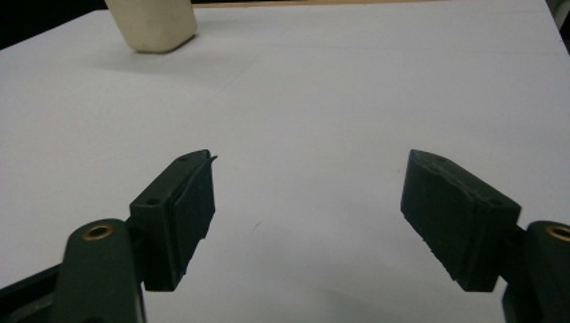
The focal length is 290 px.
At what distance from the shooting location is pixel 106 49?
0.43m

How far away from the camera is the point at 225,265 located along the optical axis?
0.15 meters

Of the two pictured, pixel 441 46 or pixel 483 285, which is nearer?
pixel 483 285

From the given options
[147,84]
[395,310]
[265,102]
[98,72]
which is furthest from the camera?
[98,72]

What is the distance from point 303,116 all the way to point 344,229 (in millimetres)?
107

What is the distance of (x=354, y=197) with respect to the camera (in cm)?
16.7

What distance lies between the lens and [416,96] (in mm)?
231

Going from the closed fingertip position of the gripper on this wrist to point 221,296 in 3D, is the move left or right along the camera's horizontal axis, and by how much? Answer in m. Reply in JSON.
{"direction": "left", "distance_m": 0.038}

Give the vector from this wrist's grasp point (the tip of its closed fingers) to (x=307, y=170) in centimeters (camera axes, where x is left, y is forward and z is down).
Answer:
(-0.6, 7.6, -0.1)

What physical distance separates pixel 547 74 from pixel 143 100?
1.165 feet

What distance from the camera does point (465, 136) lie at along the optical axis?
0.627 ft

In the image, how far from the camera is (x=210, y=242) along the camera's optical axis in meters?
0.16

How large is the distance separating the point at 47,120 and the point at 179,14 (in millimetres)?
196

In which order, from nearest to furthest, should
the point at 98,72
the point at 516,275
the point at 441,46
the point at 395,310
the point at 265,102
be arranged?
the point at 516,275
the point at 395,310
the point at 265,102
the point at 441,46
the point at 98,72

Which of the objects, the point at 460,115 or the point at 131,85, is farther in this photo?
the point at 131,85

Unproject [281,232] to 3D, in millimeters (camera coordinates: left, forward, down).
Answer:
(2, 157, 38)

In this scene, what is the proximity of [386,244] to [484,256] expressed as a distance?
76mm

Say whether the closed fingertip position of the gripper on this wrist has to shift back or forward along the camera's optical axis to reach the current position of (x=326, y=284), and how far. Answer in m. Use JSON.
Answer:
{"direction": "forward", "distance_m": 0.021}

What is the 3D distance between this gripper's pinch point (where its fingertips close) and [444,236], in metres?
0.05

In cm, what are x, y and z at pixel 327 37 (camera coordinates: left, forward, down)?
(-5.0, 34.3, -14.6)

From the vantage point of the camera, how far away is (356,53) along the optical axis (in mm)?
301

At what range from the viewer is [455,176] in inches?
3.07

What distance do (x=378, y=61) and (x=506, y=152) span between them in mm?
147

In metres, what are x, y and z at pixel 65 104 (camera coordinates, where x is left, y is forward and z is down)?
(0.236, 0.311, -0.061)

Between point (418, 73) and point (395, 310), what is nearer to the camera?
point (395, 310)

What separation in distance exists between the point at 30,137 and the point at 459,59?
0.40 m

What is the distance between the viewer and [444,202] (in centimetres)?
7.8
